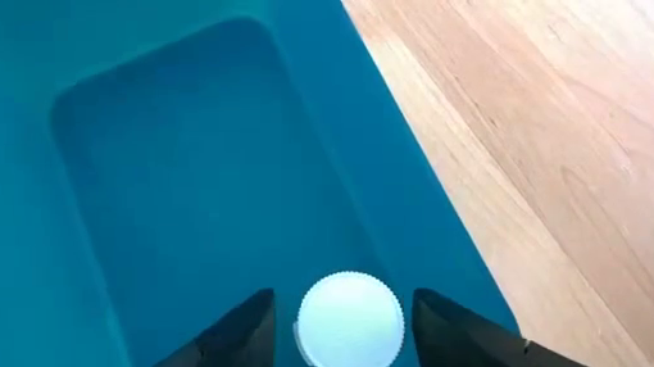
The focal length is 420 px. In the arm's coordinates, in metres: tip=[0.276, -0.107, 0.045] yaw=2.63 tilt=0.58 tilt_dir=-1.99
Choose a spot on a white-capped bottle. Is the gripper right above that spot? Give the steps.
White-capped bottle: at (352, 325)
Where the gripper would land: (343, 303)
Gap right in the picture ≈ 0.001 m
Gap up in the picture ≈ -0.005 m
Picture right, in the arm's axes = (cos(yaw), sin(yaw)) = (cos(2.63), sin(2.63)) = (-0.872, 0.490)
Picture up, in the arm's axes = (-sin(yaw), cos(yaw)) = (-0.490, -0.872)
Move = gap right · picture right + gap up · picture up = 0.001 · (-0.872, 0.490) + (-0.005) · (-0.490, -0.872) = (0.002, 0.005) m
Target = tip + move = (0.276, -0.107) + (0.002, 0.005) = (0.278, -0.102) m
Distance to move = √(0.002² + 0.005²) = 0.005 m
Lined up (within 0.02 m)? 0.005 < 0.02, so yes
